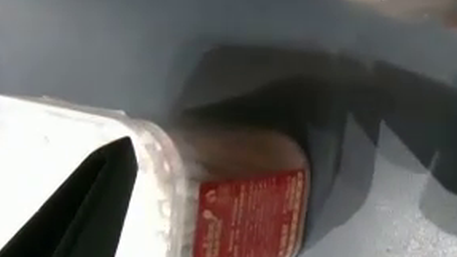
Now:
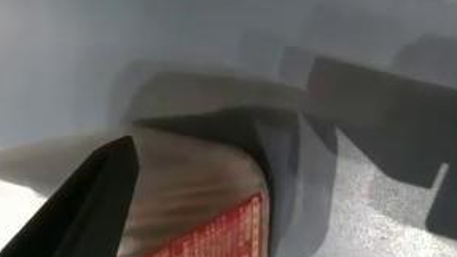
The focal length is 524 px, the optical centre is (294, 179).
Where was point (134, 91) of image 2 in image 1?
[191, 79]
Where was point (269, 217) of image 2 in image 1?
[308, 200]
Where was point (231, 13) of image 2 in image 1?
[286, 11]
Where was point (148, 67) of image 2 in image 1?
[207, 57]
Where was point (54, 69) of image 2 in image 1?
[120, 57]
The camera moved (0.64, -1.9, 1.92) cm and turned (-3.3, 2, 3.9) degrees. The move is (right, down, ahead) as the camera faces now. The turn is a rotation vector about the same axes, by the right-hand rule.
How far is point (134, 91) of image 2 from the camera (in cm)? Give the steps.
Match in image 1: (191, 79)
Lens distortion: small
Without the rotation = (191, 79) rotated by (3.3, -2, -3.9) degrees = (163, 55)
Disparity in y = 55 - 91 = -36 px
Pixels from centre = 55 - 179 = -124 px
Depth = (focal length * move down - pixels from centre * move ahead) / disparity = (524 * (-1.9) - (-124) * 1.92) / (-36) = (-995.6 - (-238.08)) / (-36) = -757.52 / (-36) = 21.0 cm
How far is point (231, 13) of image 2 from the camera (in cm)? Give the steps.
Match in image 1: (286, 11)
Lens distortion: small
Without the rotation = (286, 11) rotated by (3.3, -2, -3.9) degrees = (255, -22)
Disparity in y = -22 - 13 = -35 px
Pixels from centre = -22 - 179 = -201 px
Depth = (focal length * move down - pixels from centre * move ahead) / disparity = (524 * (-1.9) - (-201) * 1.92) / (-35) = (-995.6 - (-385.92)) / (-35) = -609.68 / (-35) = 17.4 cm
